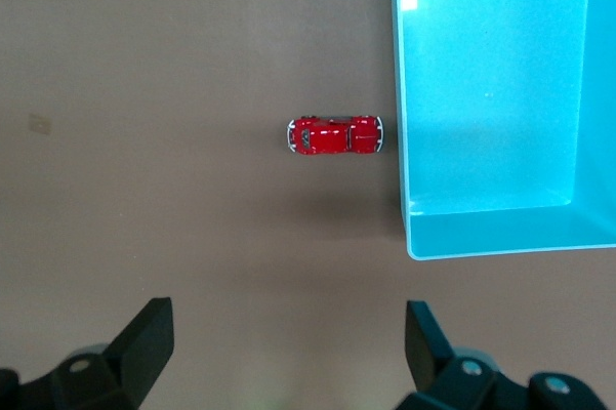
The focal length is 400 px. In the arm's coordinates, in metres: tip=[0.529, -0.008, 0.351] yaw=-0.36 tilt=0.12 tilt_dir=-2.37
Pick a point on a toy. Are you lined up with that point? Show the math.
Toy: pixel (336, 134)
Going straight down, the gripper lands at: (321, 151)
Error right in the image ≈ 0.019 m
Error up in the image ≈ 0.027 m
Image right, in the arm's axes = (cos(yaw), sin(yaw)) = (cos(-0.36), sin(-0.36)) = (0.936, -0.352)
Image up, in the arm's axes = (-sin(yaw), cos(yaw)) = (0.352, 0.936)
Move = error right × image right + error up × image up = 0.019 × (0.936, -0.352) + 0.027 × (0.352, 0.936) = (0.027, 0.019) m
New position = tip + move = (0.529, -0.008) + (0.027, 0.019) = (0.556, 0.011) m
Length of the move = √(0.027² + 0.019²) = 0.033 m
Lined up (within 0.02 m)? 0.033 ≥ 0.02, so no
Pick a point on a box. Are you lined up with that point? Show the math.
Box: pixel (491, 104)
Going straight down, the gripper lands at: (321, 151)
Error right in the image ≈ 0.208 m
Error up in the image ≈ 0.059 m
Image right, in the arm's axes = (cos(yaw), sin(yaw)) = (cos(-0.36), sin(-0.36)) = (0.936, -0.352)
Image up, in the arm's axes = (-sin(yaw), cos(yaw)) = (0.352, 0.936)
Move = error right × image right + error up × image up = 0.208 × (0.936, -0.352) + 0.059 × (0.352, 0.936) = (0.215, -0.018) m
New position = tip + move = (0.529, -0.008) + (0.215, -0.018) = (0.744, -0.026) m
Length of the move = √(0.215² + (-0.018)²) = 0.216 m
Lined up (within 0.02 m)? 0.216 ≥ 0.02, so no
